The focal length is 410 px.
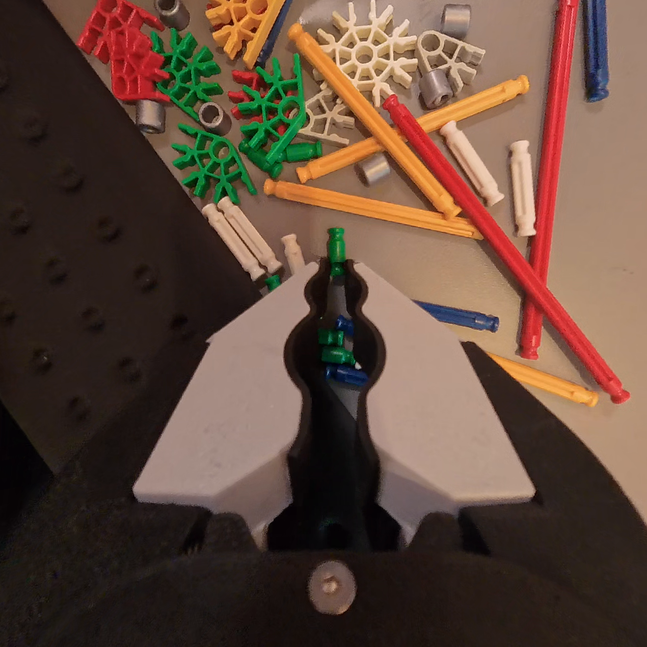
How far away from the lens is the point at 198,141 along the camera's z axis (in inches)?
5.96

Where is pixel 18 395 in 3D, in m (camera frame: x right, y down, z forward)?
(-0.107, 0.025, 0.151)

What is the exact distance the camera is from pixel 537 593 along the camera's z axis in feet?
0.164

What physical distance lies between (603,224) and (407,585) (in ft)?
0.475

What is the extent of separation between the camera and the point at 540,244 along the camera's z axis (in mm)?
140

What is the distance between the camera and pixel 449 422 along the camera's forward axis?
0.076 meters

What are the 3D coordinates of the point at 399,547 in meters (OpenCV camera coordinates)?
(0.026, 0.075, 0.141)

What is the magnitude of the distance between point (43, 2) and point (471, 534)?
22.7 centimetres

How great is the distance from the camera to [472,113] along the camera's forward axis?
0.140 m

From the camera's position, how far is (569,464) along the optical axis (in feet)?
0.223

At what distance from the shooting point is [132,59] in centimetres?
14.6

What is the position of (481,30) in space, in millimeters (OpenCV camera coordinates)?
(58, -106, 141)

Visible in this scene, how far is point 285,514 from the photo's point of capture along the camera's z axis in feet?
0.469

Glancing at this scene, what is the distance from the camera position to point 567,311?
14.5 cm
